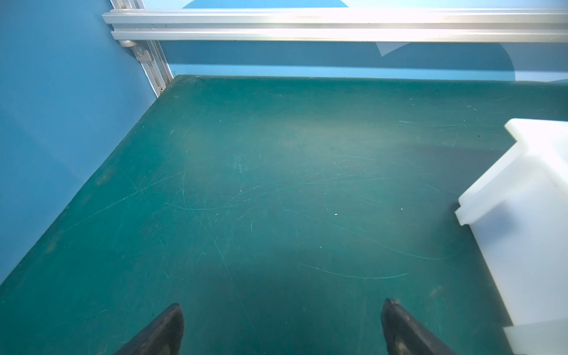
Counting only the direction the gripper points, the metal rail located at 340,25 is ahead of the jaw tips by 11 inches.
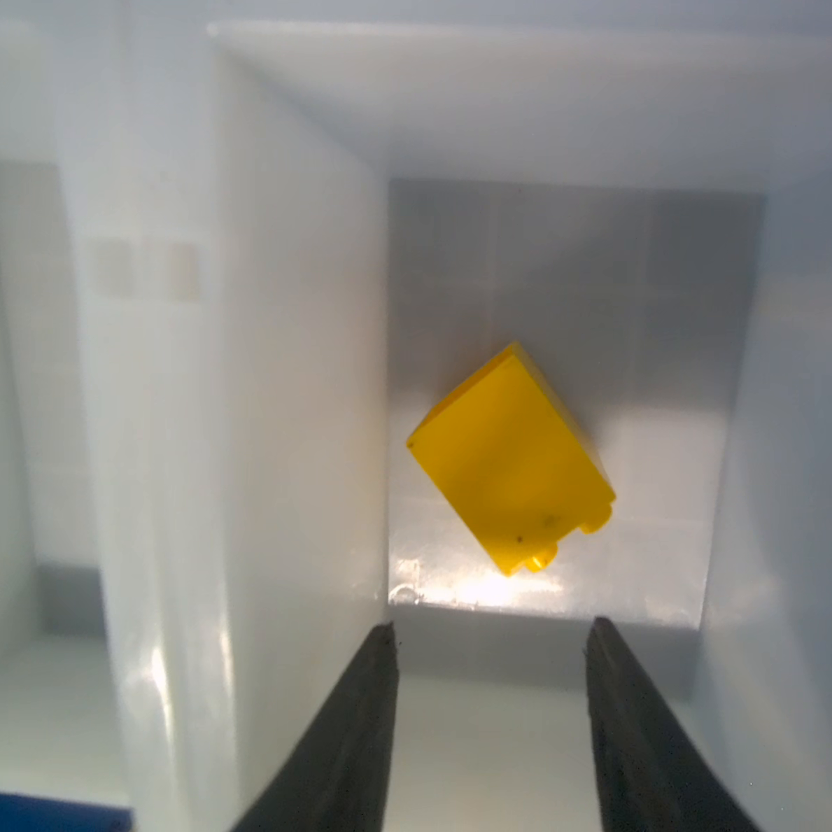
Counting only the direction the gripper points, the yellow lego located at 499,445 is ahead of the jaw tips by 1 inch.
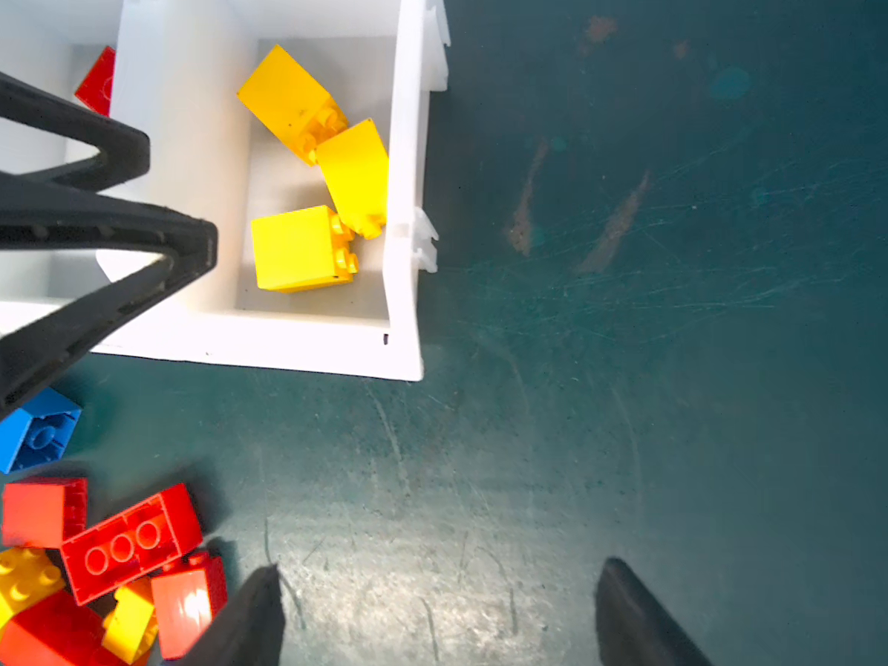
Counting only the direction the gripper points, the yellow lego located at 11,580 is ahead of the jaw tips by 5 inches.
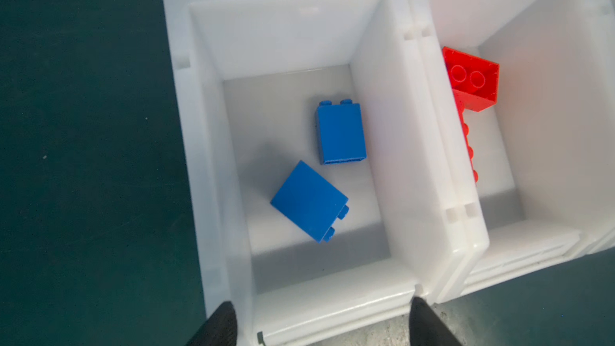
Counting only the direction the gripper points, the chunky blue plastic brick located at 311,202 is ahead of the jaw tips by 3 inches.
